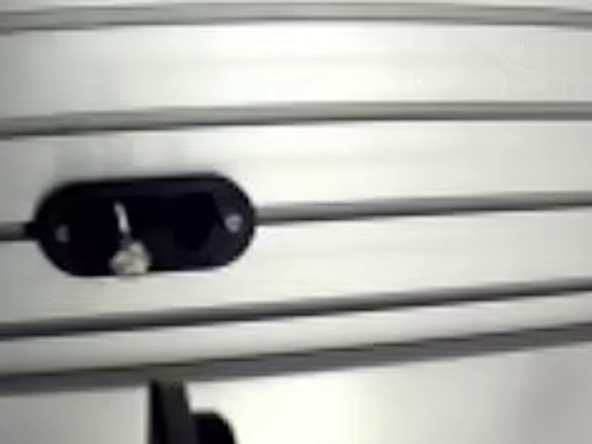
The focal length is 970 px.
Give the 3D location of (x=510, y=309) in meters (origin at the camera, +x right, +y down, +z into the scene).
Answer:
(0.122, 0.047, 0.535)

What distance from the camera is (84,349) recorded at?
0.469m

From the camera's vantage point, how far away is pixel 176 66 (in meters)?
0.451

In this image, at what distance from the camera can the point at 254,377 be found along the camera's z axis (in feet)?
1.589

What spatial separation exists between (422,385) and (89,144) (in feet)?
0.717

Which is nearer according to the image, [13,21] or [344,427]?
[13,21]

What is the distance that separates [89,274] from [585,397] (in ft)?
0.986

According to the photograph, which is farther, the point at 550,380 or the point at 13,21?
the point at 550,380

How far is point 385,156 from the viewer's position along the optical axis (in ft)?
1.608

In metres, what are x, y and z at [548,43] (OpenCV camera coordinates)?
(0.139, -0.096, 0.504)

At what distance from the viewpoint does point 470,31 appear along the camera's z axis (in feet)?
1.603

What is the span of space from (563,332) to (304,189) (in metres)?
0.182

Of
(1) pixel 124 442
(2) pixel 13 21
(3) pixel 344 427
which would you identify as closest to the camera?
(2) pixel 13 21

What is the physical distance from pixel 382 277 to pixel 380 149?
0.220 ft

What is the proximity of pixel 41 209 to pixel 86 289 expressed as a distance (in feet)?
0.151

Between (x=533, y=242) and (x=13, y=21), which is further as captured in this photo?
(x=533, y=242)

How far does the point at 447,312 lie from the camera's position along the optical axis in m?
0.523

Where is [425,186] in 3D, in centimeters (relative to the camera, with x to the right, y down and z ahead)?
(6.8, -1.9, 50.1)

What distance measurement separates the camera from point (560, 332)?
1.784 feet

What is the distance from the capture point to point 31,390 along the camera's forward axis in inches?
18.04

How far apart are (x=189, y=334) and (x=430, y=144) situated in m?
0.158

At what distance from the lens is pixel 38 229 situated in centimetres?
44.1

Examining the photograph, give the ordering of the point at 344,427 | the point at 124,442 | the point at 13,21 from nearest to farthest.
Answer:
the point at 13,21 → the point at 124,442 → the point at 344,427
